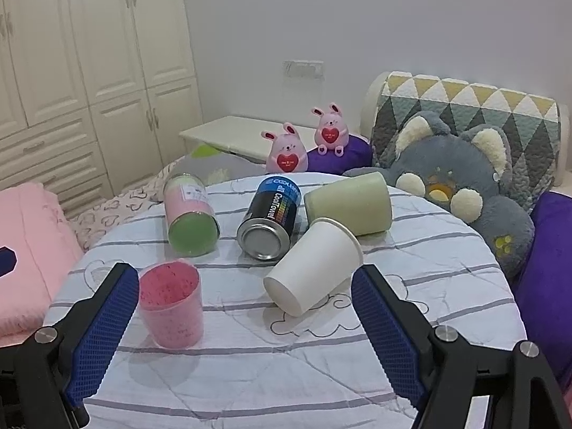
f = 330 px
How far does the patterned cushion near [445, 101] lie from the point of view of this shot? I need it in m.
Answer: Around 0.913m.
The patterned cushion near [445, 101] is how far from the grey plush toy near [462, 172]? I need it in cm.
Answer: Around 29.6cm.
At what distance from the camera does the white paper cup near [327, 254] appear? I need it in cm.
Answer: Around 30.9cm.
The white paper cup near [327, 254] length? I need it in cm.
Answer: Around 10.4cm.
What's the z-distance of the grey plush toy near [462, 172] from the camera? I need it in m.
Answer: Around 0.757m.
